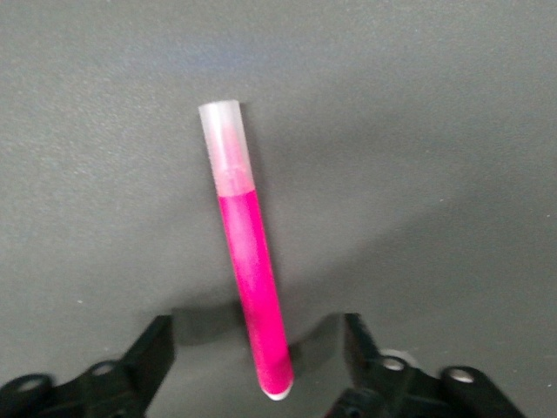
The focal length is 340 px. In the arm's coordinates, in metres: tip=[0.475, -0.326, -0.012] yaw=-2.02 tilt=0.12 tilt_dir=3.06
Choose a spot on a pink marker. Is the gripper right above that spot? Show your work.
Pink marker: pixel (221, 117)
Going straight down, the gripper lands at: (260, 340)
Error right in the image ≈ -0.011 m
Error up in the image ≈ 0.104 m
Image right, in the arm's axes = (cos(yaw), sin(yaw)) = (cos(-2.02), sin(-2.02)) = (-0.434, -0.901)
Image up, in the arm's axes = (-sin(yaw), cos(yaw)) = (0.901, -0.434)
Move = error right × image right + error up × image up = -0.011 × (-0.434, -0.901) + 0.104 × (0.901, -0.434) = (0.098, -0.035) m
New position = tip + move = (0.475, -0.326) + (0.098, -0.035) = (0.573, -0.361) m
Length of the move = √(0.098² + (-0.035)²) = 0.104 m
Lined up (within 0.02 m)? 0.104 ≥ 0.02, so no
